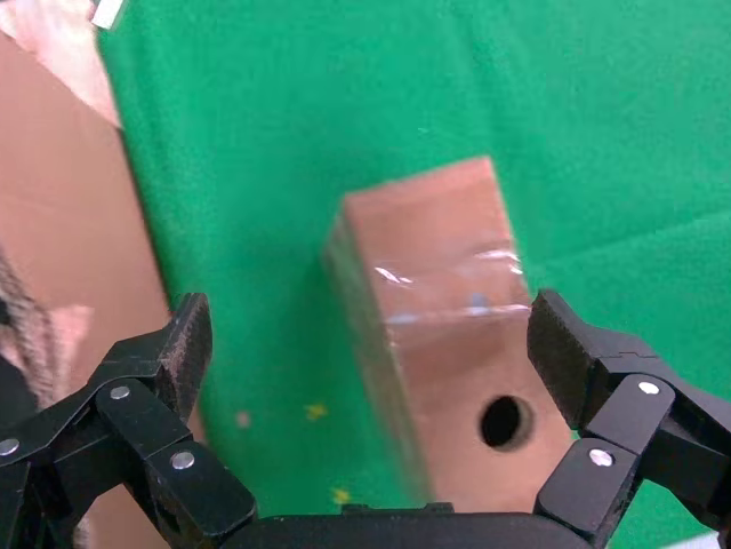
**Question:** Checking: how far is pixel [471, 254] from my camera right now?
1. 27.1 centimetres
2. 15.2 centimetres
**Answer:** 2

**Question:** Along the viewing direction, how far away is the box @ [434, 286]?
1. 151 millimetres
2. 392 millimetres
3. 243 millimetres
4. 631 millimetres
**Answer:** 1

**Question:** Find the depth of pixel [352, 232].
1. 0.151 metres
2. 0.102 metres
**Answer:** 1

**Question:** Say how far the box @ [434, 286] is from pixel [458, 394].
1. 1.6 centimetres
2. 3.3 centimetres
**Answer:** 2

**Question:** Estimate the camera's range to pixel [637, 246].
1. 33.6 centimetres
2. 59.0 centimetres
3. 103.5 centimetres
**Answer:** 1

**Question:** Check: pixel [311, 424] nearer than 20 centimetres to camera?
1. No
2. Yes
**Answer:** 1

